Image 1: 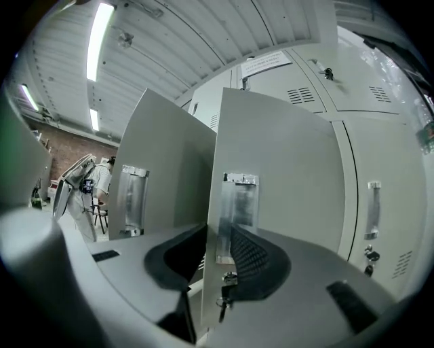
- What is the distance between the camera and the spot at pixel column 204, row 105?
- 45.9 cm
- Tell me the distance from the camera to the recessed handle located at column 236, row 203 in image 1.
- 11.3 cm
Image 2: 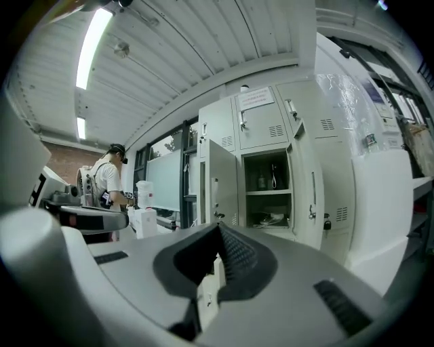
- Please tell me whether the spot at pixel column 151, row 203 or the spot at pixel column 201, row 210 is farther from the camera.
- The spot at pixel column 151, row 203
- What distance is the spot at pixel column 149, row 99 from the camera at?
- 154.8 cm
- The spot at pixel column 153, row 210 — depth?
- 151.1 cm
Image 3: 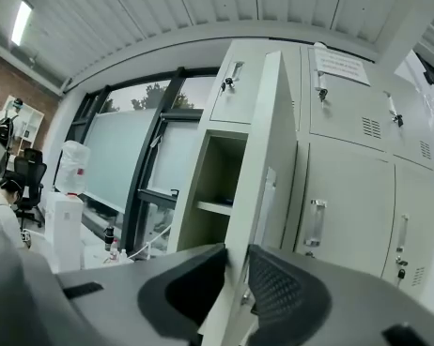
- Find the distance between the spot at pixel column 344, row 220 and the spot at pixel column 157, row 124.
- 162.2 cm
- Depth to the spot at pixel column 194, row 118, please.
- 131.7 cm
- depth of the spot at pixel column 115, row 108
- 192.4 cm
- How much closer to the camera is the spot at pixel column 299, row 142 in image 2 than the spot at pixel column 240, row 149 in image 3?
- 21.5 cm
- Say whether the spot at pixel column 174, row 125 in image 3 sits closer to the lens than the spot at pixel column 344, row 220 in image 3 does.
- No
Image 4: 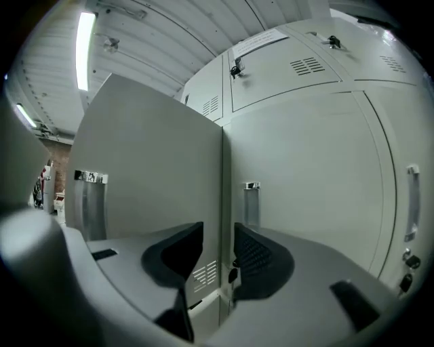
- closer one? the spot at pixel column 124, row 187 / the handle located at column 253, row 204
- The spot at pixel column 124, row 187
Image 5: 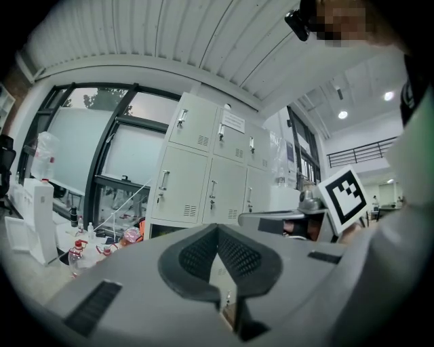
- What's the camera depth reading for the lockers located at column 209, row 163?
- 66.0 cm
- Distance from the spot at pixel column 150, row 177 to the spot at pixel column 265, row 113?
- 212.4 cm
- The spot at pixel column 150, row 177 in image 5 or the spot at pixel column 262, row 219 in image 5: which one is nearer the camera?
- The spot at pixel column 262, row 219 in image 5
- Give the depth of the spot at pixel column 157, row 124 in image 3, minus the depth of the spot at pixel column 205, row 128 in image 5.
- 73.5 cm
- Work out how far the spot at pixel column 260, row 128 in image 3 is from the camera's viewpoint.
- 12.2 cm
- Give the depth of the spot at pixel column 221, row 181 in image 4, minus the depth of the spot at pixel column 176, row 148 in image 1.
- 4.4 cm
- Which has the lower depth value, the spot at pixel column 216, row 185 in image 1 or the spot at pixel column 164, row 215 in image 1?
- The spot at pixel column 216, row 185 in image 1
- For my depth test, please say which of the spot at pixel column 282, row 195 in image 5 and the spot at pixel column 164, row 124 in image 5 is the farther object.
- The spot at pixel column 164, row 124 in image 5
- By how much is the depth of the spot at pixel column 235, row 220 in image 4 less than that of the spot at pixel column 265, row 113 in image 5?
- 144.9 cm
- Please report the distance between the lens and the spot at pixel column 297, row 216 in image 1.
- 11.4 cm
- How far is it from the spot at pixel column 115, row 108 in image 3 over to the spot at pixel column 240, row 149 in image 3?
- 237.3 cm
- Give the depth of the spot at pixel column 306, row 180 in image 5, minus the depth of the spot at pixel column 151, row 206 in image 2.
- 45.2 cm
